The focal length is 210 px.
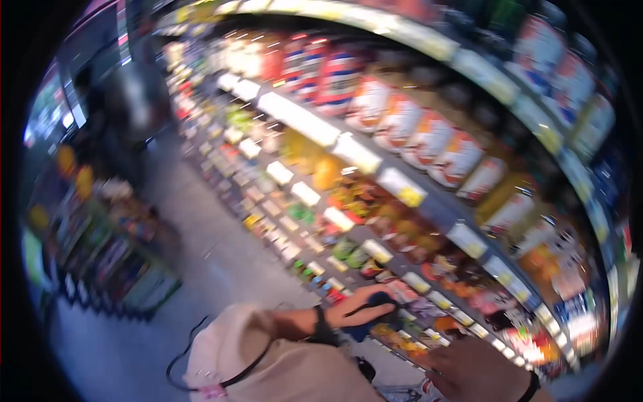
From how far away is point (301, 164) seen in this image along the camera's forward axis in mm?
631

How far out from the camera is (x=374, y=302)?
379mm

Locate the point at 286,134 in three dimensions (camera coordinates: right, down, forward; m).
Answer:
(-0.135, -0.215, 0.585)

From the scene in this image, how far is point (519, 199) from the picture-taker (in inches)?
9.43

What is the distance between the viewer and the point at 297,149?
0.61m

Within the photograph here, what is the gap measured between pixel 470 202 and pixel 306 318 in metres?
0.41

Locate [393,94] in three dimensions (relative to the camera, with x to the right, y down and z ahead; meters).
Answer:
(0.110, -0.196, 0.314)

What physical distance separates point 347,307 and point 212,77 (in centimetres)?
79.5

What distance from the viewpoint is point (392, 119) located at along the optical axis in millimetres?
347

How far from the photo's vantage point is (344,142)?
0.42 meters

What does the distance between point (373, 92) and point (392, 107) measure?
4.5cm

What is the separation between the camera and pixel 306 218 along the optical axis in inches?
32.42

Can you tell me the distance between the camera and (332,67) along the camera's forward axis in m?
0.33

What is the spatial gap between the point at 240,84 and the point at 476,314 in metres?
1.01

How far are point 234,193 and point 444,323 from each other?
1514 mm

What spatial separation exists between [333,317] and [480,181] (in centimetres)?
39.0

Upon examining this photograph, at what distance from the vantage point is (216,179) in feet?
4.80

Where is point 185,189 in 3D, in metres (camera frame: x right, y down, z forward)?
(-1.342, -0.146, 1.535)

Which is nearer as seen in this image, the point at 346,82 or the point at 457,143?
the point at 457,143

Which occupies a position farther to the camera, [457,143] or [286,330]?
[286,330]
